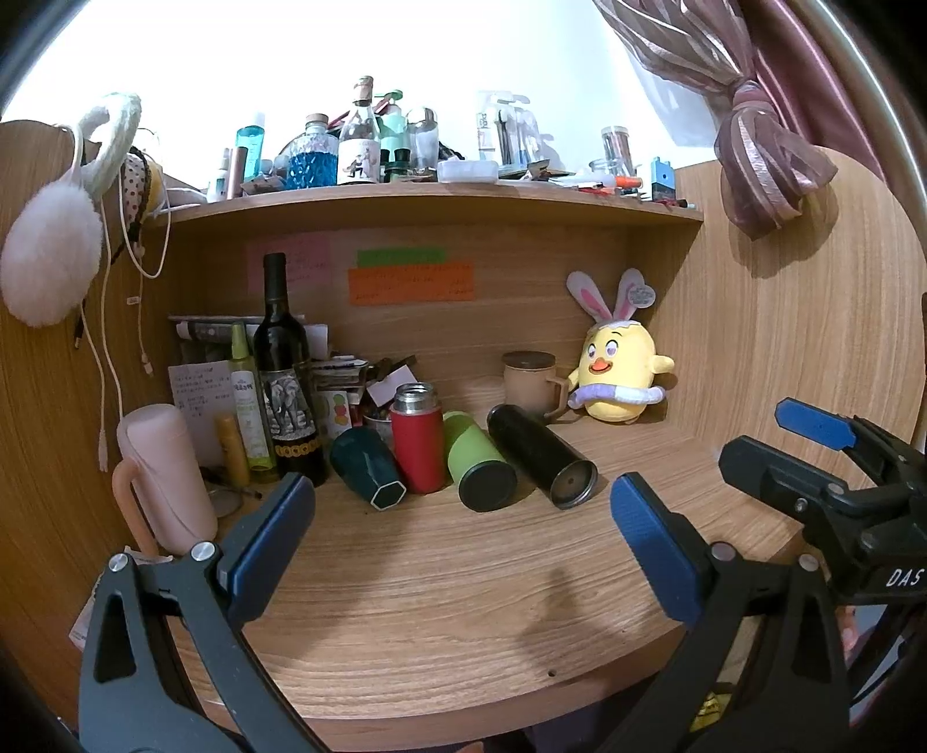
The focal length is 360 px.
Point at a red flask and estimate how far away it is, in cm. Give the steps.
Pixel: (416, 421)
Endpoints: (394, 440), (443, 435)
Span in pixels = √((443 − 394)² + (440 − 435)²) = 49 px
True span ≈ 5.7 cm
Distance = focal length × true span ÷ span in pixels = 360 × 5.7 ÷ 49 = 41.9 cm
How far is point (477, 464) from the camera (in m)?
0.366
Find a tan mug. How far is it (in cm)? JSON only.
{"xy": [536, 388], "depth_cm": 56.8}
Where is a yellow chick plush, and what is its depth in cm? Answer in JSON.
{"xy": [619, 362], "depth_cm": 54.5}
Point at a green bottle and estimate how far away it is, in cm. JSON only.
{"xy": [249, 411], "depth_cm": 39.8}
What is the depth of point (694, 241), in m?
0.454
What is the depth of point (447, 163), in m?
0.321
